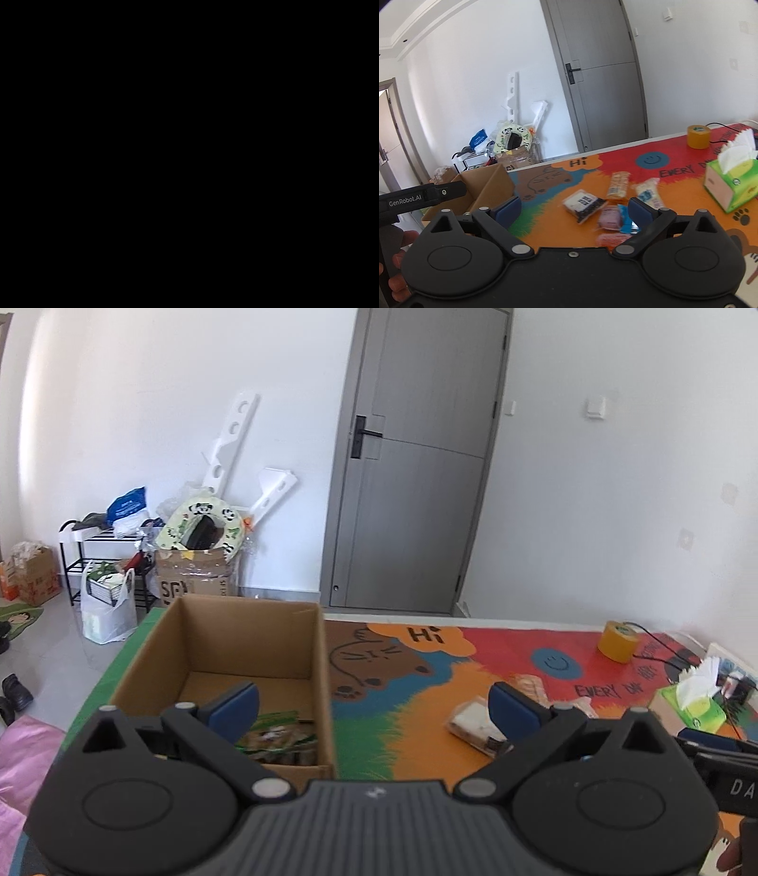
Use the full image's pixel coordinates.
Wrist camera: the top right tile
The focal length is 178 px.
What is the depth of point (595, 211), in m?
0.332
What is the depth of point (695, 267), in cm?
3.9
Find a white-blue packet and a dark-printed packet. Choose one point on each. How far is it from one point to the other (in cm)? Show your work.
White-blue packet: at (649, 193), depth ≈ 29.5 cm
Dark-printed packet: at (584, 206), depth ≈ 31.2 cm
Gap across the image ≈ 12.0 cm
Depth gap = 31.2 - 29.5 = 1.7 cm
Straight-line distance = sqrt(gap across the image^2 + depth gap^2) = sqrt(12.0^2 + 1.7^2) = 12.1 cm
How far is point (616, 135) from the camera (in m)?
1.998
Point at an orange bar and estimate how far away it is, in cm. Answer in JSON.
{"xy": [619, 185], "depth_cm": 35.3}
